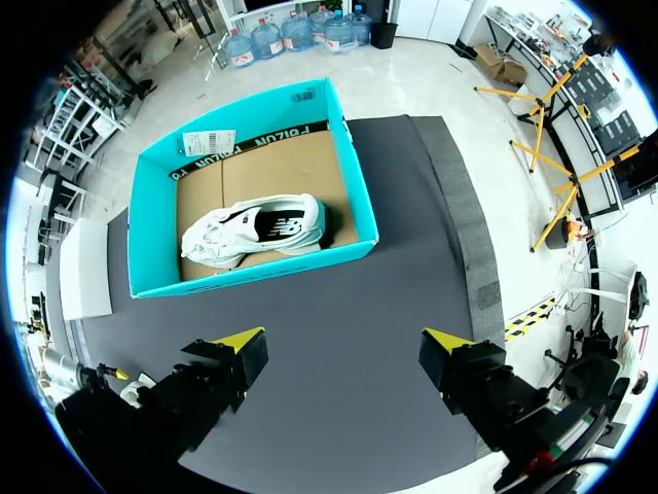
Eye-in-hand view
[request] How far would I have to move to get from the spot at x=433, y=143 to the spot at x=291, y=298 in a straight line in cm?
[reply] 44.8 centimetres
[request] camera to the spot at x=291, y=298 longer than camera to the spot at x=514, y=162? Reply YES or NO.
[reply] NO
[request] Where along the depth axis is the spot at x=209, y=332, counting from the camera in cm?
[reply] 36.5 centimetres
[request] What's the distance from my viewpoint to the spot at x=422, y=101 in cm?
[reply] 132.7 centimetres
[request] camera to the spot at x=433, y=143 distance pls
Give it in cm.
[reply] 41.7 centimetres
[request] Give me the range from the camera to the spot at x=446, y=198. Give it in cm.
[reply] 40.1 centimetres
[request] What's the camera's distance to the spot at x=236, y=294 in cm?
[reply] 37.5 centimetres
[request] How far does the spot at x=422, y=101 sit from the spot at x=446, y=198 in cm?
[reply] 148.9 centimetres
